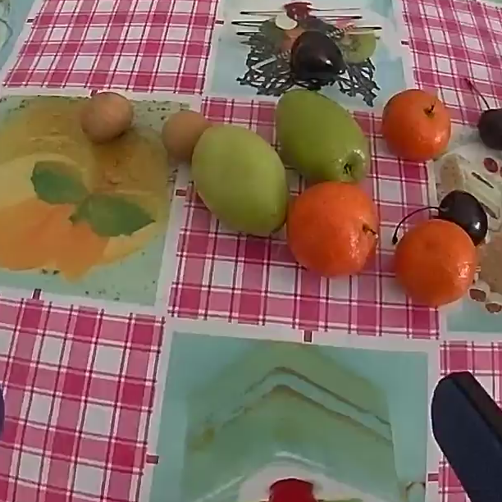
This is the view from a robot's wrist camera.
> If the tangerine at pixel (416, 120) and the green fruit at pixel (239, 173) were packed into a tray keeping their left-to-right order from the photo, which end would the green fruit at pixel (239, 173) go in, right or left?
left
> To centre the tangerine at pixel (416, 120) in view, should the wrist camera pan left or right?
right
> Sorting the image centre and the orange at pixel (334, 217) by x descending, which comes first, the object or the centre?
the object
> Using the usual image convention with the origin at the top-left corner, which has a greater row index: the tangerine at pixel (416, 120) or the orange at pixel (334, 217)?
the orange
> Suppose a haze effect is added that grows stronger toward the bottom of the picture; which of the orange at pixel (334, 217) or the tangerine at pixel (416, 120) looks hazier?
the orange
